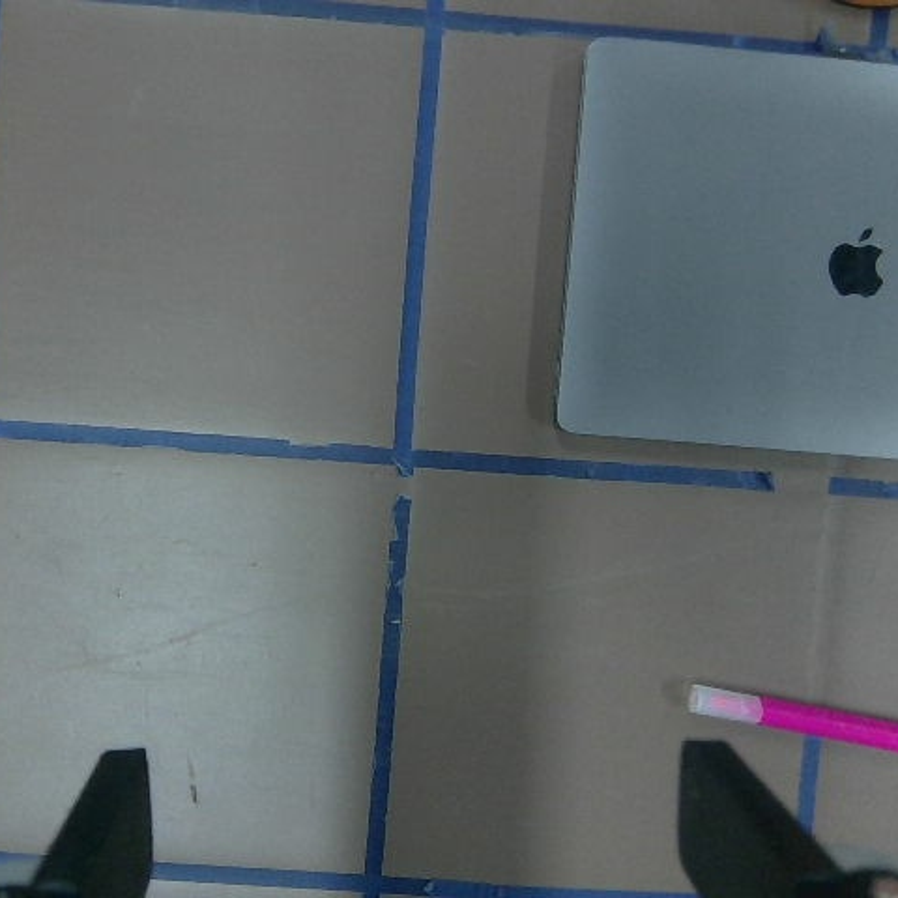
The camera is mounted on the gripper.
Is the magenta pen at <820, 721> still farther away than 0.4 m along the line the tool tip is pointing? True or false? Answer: False.
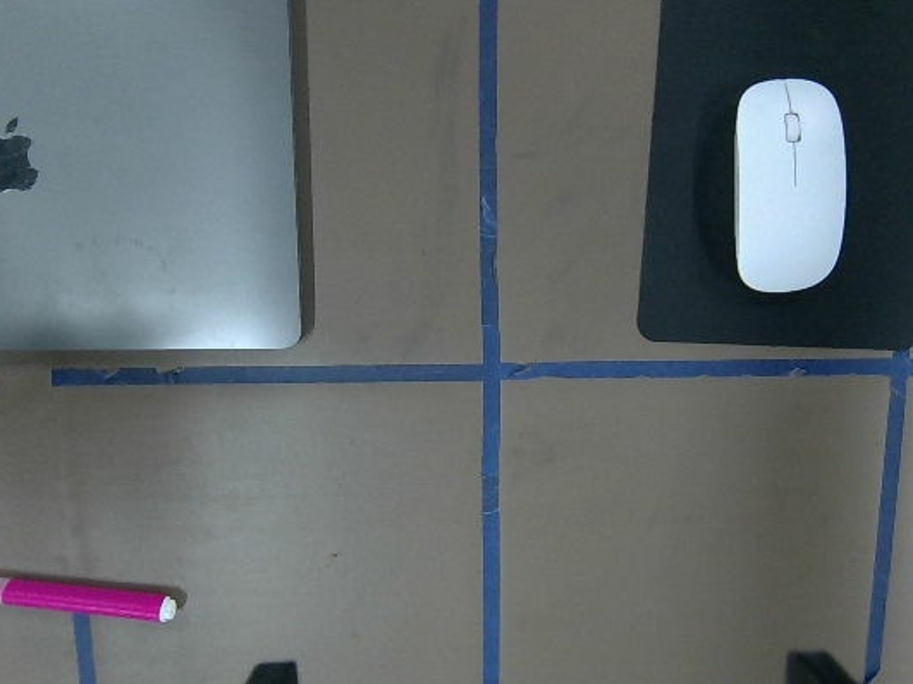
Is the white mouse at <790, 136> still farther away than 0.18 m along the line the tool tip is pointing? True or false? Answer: True.
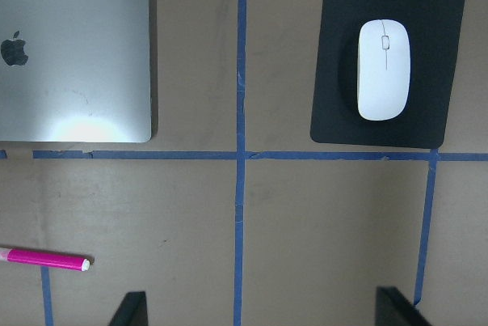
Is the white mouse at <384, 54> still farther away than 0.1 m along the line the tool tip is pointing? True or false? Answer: True.
